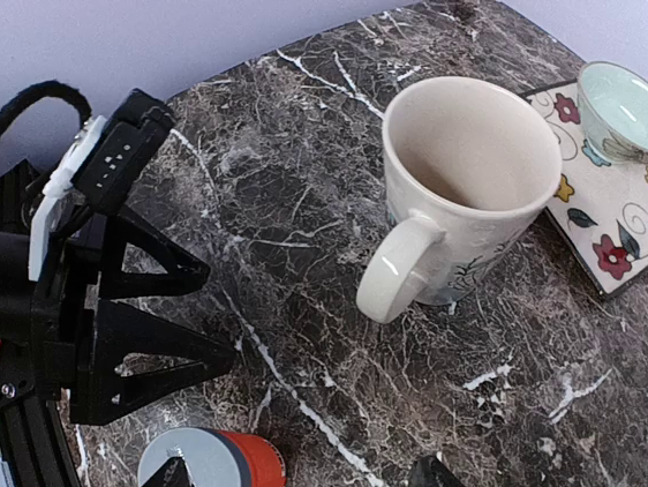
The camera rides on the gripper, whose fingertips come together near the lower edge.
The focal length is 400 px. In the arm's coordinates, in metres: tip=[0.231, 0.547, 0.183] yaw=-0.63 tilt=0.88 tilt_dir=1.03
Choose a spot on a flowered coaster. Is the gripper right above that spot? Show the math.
Flowered coaster: at (615, 212)
Going straight down, the gripper lands at: (332, 460)
Error right in the picture ≈ 0.267 m
Error up in the picture ≈ 0.175 m
Picture right, in the arm's axes = (cos(yaw), sin(yaw)) = (cos(-0.63), sin(-0.63)) = (0.808, -0.589)
Picture up, in the arm's axes = (-sin(yaw), cos(yaw)) = (0.589, 0.808)
Move = error right * picture right + error up * picture up = 0.267 * (0.808, -0.589) + 0.175 * (0.589, 0.808) = (0.319, -0.016) m
Target = tip + move = (0.231, 0.547) + (0.319, -0.016) = (0.550, 0.531) m
Distance to move = sqrt(0.319^2 + (-0.016)^2) = 0.319 m
Lined up (within 0.02 m)? 0.319 >= 0.02, so no
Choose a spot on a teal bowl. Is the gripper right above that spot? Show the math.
Teal bowl: at (630, 124)
Going straight down, the gripper lands at: (332, 460)
Error right in the picture ≈ 0.316 m
Error up in the picture ≈ 0.260 m
Picture right, in the arm's axes = (cos(yaw), sin(yaw)) = (cos(-0.63), sin(-0.63)) = (0.808, -0.589)
Picture up, in the arm's axes = (-sin(yaw), cos(yaw)) = (0.589, 0.808)
Move = error right * picture right + error up * picture up = 0.316 * (0.808, -0.589) + 0.260 * (0.589, 0.808) = (0.408, 0.024) m
Target = tip + move = (0.231, 0.547) + (0.408, 0.024) = (0.639, 0.571) m
Distance to move = sqrt(0.408^2 + 0.024^2) = 0.409 m
Lined up (within 0.02 m)? 0.409 >= 0.02, so no
